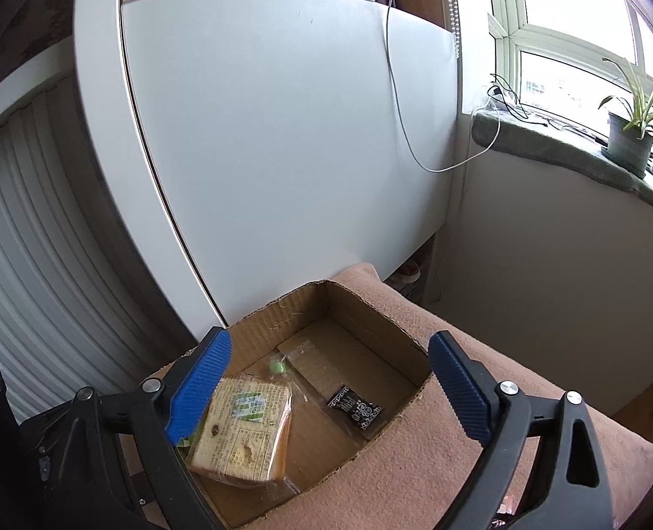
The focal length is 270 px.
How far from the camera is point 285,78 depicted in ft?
0.701

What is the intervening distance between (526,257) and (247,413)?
683 mm

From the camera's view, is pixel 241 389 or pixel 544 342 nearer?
pixel 241 389

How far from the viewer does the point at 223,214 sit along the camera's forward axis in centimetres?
24.0

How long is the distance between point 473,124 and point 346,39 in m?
0.406

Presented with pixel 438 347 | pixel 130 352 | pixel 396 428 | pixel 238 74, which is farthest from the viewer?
pixel 130 352

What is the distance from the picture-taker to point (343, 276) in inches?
15.47

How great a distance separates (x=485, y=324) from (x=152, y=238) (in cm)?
87.9

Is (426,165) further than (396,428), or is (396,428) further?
(426,165)

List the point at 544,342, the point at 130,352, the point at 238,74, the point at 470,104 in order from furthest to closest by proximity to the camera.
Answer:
the point at 544,342, the point at 470,104, the point at 130,352, the point at 238,74

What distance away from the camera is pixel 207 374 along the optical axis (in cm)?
8.6

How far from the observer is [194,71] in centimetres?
15.3

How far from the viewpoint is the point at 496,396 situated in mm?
63

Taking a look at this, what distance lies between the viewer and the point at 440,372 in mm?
93

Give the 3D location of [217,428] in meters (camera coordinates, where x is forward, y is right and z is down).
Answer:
(0.193, -0.099, 0.150)

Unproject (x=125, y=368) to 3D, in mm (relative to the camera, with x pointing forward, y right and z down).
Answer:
(338, -351, 183)

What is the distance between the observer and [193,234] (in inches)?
8.85

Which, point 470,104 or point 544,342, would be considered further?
point 544,342

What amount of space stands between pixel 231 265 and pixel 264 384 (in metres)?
0.128

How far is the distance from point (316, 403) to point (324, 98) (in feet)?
1.082

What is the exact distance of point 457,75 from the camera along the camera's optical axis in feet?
1.427

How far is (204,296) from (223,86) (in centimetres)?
20.5

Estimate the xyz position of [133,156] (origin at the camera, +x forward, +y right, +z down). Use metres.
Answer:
(0.149, -0.147, -0.081)
